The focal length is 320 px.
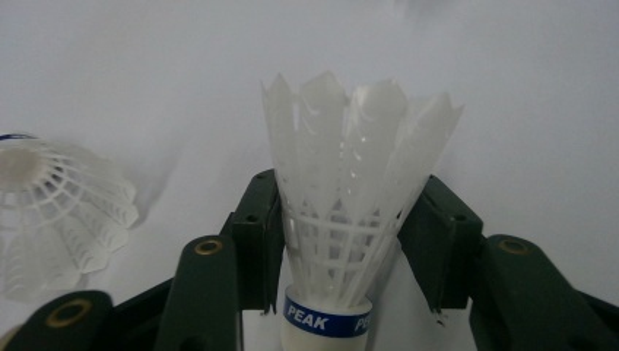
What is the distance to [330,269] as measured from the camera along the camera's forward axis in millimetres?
74

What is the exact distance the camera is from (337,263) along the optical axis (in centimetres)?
7.3

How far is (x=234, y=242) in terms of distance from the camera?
67 mm

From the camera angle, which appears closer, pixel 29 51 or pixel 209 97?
pixel 209 97

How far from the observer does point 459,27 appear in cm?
13.7

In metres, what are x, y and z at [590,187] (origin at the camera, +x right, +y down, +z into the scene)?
(0.093, 0.004, 0.105)

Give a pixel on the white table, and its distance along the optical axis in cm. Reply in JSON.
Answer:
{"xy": [513, 88], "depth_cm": 12.2}

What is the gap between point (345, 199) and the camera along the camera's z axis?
0.068m

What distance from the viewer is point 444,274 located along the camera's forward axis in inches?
2.60

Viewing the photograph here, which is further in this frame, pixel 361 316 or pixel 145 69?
pixel 145 69

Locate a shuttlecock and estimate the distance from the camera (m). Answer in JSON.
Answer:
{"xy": [351, 212], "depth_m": 0.068}

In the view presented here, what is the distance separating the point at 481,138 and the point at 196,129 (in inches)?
4.75

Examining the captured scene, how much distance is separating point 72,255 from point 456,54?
0.185 metres

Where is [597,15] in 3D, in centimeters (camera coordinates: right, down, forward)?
(11.4, -6.4, 12.6)

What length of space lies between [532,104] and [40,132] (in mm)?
234

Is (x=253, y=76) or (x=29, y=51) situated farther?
(x=29, y=51)

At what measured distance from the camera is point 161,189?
14.0 centimetres

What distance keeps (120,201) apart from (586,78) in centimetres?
19.3

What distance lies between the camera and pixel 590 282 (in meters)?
0.095
